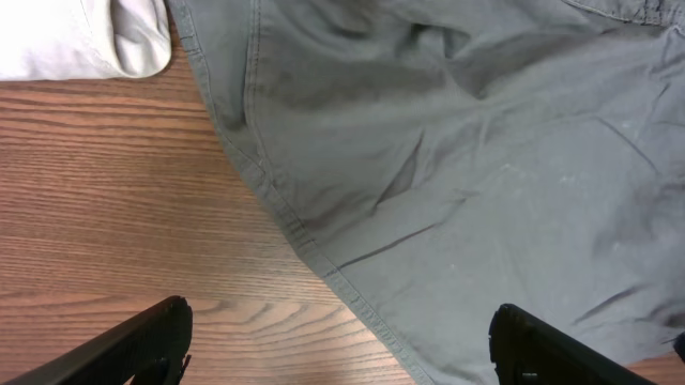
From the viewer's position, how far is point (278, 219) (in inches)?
10.73

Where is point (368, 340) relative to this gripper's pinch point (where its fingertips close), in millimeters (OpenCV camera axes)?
(23, 97, 212)

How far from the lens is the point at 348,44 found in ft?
0.776

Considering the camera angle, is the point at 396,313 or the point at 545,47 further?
the point at 396,313

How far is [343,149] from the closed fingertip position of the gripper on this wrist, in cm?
17.5

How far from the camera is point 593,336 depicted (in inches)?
12.28

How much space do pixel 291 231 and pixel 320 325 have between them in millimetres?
91

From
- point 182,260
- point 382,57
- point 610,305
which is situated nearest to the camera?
point 382,57

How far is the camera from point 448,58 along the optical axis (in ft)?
0.789

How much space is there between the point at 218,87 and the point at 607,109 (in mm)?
282

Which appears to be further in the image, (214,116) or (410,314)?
(410,314)

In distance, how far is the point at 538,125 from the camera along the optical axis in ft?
0.838

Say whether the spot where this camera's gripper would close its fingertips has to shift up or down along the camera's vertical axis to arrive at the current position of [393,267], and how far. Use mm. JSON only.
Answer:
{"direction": "down", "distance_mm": 28}

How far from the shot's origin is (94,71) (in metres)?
0.208

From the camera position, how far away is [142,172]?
0.259 meters

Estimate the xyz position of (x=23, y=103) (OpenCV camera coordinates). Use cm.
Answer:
(-22.6, -6.4, 24.3)

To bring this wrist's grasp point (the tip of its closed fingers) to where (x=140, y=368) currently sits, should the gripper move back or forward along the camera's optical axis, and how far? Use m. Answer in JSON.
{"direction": "back", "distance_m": 0.021}

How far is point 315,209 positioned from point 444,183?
4.00 inches

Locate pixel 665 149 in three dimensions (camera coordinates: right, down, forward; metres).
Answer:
(0.245, -0.034, 0.263)

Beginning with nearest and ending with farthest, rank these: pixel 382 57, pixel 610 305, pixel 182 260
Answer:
pixel 382 57, pixel 182 260, pixel 610 305

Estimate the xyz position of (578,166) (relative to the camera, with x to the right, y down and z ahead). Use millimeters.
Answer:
(180, -21, 265)

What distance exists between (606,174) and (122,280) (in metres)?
0.397

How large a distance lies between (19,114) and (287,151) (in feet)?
0.626

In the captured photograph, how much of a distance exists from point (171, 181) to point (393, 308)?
207 millimetres

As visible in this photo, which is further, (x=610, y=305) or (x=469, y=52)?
(x=610, y=305)

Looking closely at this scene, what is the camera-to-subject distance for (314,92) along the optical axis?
0.804 feet

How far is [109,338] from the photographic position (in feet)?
0.220
